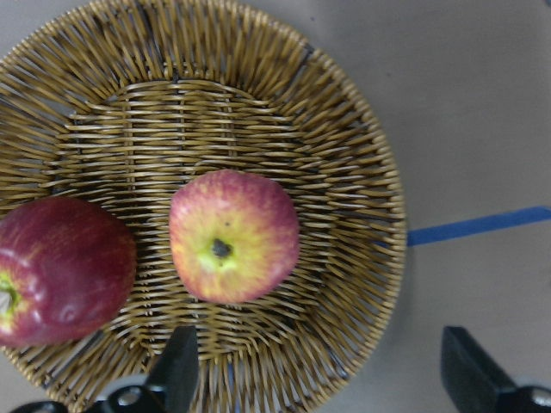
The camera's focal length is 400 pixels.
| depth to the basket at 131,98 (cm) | 25.1 |
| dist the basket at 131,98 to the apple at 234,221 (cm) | 11.3 |
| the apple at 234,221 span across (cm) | 7.0 |
